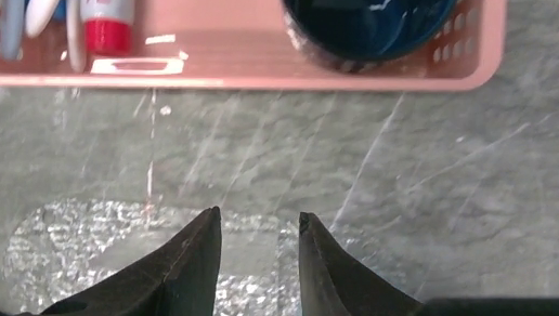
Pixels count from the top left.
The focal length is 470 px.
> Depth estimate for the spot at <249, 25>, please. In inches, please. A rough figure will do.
12 inches.
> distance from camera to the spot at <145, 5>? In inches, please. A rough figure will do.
12 inches.
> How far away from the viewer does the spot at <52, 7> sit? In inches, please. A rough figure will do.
11 inches.
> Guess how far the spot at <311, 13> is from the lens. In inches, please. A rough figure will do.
12 inches.
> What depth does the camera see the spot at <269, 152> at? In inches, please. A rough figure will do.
13 inches.
